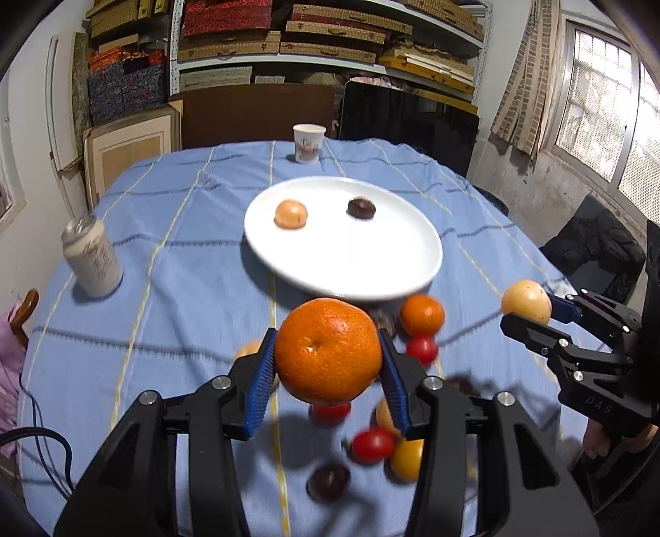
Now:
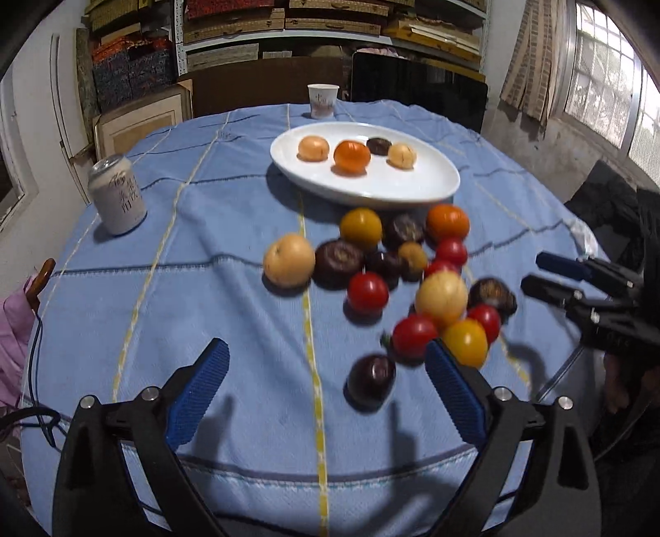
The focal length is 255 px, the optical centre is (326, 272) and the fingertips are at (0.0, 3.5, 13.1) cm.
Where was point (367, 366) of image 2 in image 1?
[324, 478]
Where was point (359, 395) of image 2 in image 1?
[317, 496]
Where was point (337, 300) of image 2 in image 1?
[303, 406]
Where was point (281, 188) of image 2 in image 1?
[254, 262]
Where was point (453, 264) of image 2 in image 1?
[422, 363]
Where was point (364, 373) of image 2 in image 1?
[321, 483]
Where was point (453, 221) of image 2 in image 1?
[427, 317]
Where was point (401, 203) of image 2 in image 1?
[375, 299]
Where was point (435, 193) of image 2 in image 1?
[413, 280]
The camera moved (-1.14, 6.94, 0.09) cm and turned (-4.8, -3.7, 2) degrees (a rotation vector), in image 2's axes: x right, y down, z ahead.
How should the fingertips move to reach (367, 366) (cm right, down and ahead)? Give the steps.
Same point in image 1: (324, 478)
Lens distortion: too large to triangulate
Estimated depth: about 13.2 cm
Right of the camera: about 2.3 cm
Down from the camera: about 5.2 cm
From the fingertips = (right, down, depth) - fingertips = (2.3, 5.2, 13.2) - (0.0, 3.5, 13.1) = (2.3, 1.7, 0.1) cm
Would closing now pinch that exact spot? maybe
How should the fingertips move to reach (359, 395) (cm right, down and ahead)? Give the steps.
Same point in image 1: (317, 496)
Lens distortion: too large to triangulate
Estimated depth: about 13.0 cm
Right of the camera: about 1.8 cm
Down from the camera: about 6.9 cm
From the fingertips = (right, down, depth) - fingertips = (1.8, 6.9, 13.0) - (0.0, 3.5, 13.1) = (1.8, 3.4, -0.1) cm
Would closing now pinch that exact spot? no
